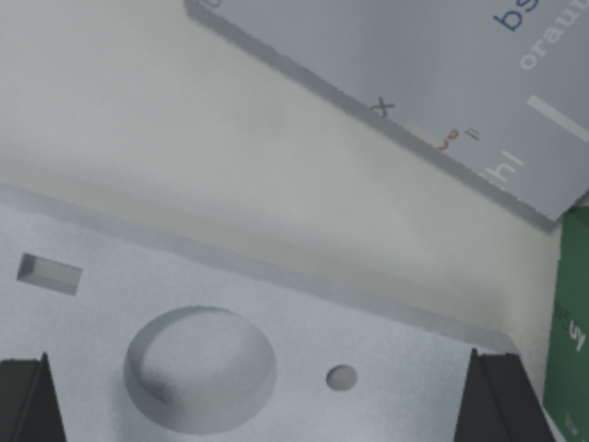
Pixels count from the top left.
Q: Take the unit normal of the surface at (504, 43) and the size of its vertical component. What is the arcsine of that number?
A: 75 degrees
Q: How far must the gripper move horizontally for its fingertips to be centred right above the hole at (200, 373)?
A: 23 mm
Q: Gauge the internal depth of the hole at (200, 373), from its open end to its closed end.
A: 10 mm
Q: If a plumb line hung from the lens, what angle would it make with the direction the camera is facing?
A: 23 degrees
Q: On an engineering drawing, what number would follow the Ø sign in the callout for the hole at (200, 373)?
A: 37 mm
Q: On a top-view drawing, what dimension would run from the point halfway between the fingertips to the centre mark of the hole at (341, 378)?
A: 31 mm
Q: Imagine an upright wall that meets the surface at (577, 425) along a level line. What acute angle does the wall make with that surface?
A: 0 degrees
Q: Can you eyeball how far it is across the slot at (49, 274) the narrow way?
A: 7 mm
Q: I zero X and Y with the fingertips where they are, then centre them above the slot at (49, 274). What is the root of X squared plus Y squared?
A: 46 mm
